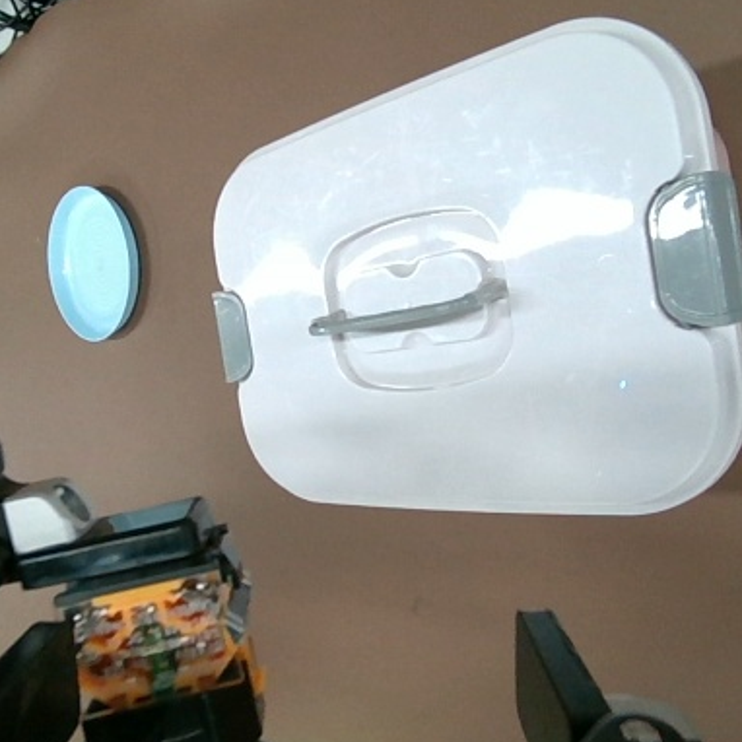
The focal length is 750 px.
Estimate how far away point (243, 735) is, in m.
0.143
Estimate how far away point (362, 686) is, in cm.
70.9
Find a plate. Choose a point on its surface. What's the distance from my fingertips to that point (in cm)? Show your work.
Where the fingertips would meet: pixel (295, 626), depth ≈ 16.4 cm
Plate: pixel (92, 243), depth ≈ 89.9 cm
Forward = object depth - fingertip depth = 89.9 - 16.4 = 73.5 cm
Right of the fingertips ≈ -29.1 cm
Down from the fingertips ≈ -19.0 cm
Total distance = sqrt(forward^2 + right^2 + down^2) = sqrt(73.5^2 + (-29.1)^2 + (-19.0)^2) = 81.3 cm
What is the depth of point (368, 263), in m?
0.448
